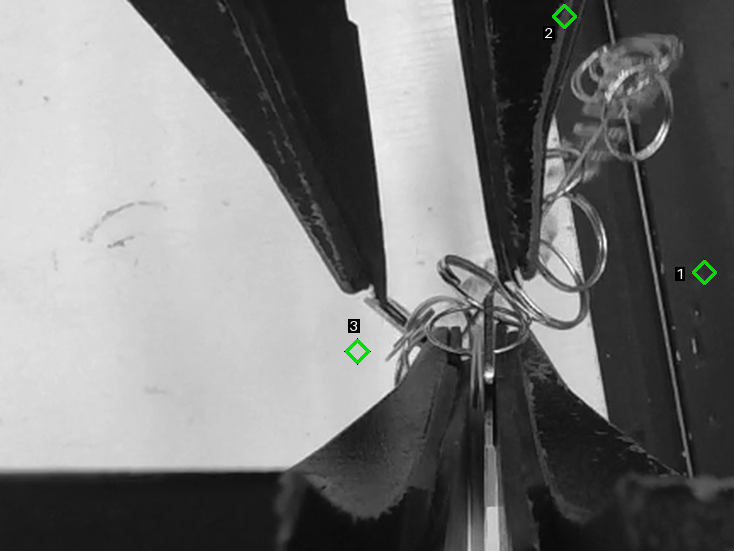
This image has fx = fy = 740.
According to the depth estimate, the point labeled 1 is 342 mm from the camera.
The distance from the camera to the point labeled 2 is 102 mm.
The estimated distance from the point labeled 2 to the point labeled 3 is 288 mm.
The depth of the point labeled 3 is 379 mm.
